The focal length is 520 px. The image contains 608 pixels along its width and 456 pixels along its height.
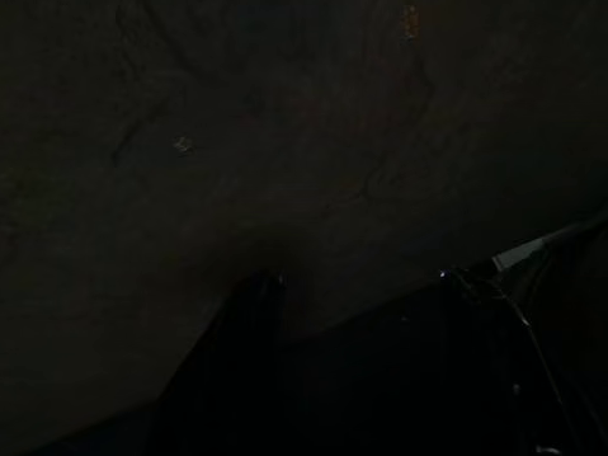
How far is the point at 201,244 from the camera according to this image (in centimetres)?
30.7

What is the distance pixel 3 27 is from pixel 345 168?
7.44 inches

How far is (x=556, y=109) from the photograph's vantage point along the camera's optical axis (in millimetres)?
355

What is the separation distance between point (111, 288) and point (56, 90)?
169mm

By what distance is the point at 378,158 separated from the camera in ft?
0.99

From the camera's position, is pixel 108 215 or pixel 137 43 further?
pixel 108 215

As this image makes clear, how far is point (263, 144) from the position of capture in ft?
0.79

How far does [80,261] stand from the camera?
26.6 centimetres

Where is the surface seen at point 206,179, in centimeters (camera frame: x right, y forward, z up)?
(-4.6, 24.6, 2.3)

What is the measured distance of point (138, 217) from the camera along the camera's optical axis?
0.25 meters

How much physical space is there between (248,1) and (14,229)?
0.452ft

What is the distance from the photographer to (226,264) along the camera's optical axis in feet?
1.16

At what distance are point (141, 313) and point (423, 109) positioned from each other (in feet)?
0.77

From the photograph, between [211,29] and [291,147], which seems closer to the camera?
[211,29]

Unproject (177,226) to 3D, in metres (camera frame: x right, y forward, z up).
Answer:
(-0.067, 0.276, 0.001)

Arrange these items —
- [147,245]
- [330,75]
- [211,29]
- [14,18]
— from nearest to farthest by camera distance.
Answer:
[14,18] → [211,29] → [330,75] → [147,245]

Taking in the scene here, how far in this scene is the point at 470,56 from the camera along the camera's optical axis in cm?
24.5

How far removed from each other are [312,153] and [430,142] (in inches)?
3.58

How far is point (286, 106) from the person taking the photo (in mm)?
221

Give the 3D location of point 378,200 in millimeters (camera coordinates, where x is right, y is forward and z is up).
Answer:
(54, 368, 20)

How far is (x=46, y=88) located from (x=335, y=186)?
18.0 cm

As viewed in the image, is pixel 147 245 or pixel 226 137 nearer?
pixel 226 137

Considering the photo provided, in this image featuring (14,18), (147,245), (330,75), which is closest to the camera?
(14,18)
